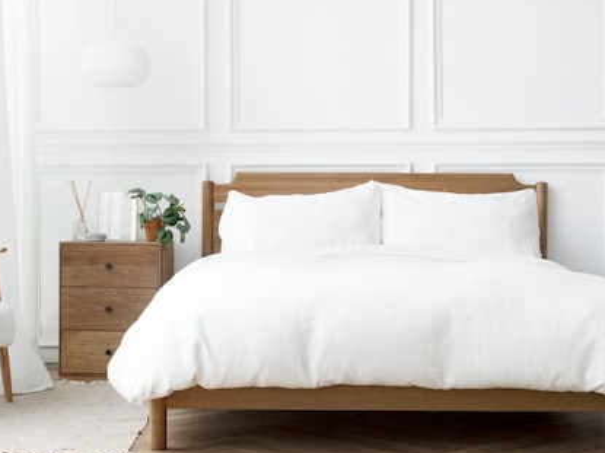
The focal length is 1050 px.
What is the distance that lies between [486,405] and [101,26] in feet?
10.6

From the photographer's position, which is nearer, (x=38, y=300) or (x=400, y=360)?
(x=400, y=360)

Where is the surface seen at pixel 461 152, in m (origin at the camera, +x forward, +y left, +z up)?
(5.51, -0.84, 0.39)

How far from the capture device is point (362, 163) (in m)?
5.55

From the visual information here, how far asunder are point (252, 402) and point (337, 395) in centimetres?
28

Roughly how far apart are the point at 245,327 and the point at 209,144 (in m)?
2.38

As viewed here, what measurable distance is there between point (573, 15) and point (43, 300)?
3200 mm

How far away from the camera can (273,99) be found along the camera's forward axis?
5.58 metres

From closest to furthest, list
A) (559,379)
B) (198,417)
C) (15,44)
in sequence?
(559,379)
(198,417)
(15,44)

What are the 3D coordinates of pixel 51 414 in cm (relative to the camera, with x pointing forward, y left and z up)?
(417, 100, -75)

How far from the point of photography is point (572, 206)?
5496 millimetres

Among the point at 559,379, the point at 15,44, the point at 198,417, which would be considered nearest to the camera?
the point at 559,379

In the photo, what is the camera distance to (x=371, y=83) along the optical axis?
5.54 m

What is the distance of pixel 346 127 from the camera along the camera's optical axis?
553 cm

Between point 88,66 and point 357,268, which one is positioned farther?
point 88,66

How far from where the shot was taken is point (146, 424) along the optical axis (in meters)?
3.92

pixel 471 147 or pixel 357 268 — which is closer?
pixel 357 268

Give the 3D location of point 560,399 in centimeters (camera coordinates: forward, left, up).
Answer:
(344, -84, -57)

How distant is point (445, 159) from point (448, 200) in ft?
1.53

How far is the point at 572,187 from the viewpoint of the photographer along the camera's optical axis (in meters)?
5.49

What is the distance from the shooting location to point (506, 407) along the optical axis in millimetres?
3457

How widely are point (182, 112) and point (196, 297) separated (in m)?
2.34

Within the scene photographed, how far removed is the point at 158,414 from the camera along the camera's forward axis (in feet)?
11.5
